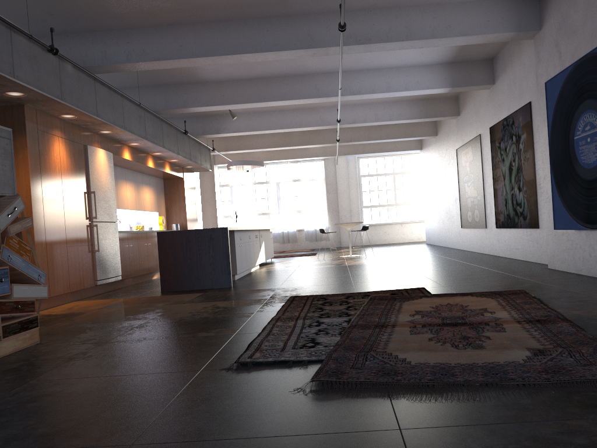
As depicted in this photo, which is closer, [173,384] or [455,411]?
[455,411]

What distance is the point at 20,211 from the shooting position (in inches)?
172

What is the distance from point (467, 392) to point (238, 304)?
4.02 meters

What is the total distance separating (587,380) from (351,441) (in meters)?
1.29

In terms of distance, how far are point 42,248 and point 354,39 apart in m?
5.23

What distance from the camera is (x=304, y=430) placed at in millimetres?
2138

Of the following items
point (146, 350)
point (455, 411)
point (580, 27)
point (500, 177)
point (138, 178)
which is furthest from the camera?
point (138, 178)

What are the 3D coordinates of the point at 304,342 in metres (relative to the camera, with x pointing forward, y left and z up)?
(3.72, 0.11, -0.77)

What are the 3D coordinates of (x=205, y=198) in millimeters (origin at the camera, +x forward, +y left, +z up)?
(19138, 4263, 1380)

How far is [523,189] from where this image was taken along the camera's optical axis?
361 inches

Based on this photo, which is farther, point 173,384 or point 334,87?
point 334,87

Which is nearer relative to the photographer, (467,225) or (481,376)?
(481,376)

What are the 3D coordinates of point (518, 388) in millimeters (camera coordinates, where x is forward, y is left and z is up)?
(2481, -950, -734)

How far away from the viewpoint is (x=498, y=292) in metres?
5.49

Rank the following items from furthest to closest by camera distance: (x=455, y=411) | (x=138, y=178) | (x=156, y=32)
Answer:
1. (x=138, y=178)
2. (x=156, y=32)
3. (x=455, y=411)

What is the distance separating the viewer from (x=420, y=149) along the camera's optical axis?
1899 centimetres

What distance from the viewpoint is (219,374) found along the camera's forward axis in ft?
10.1

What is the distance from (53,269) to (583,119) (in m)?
7.24

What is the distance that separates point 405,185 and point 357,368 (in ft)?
64.4

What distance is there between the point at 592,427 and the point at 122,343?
3.53 meters

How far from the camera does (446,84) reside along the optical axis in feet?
34.0

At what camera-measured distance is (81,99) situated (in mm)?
7267

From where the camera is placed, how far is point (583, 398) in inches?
89.8
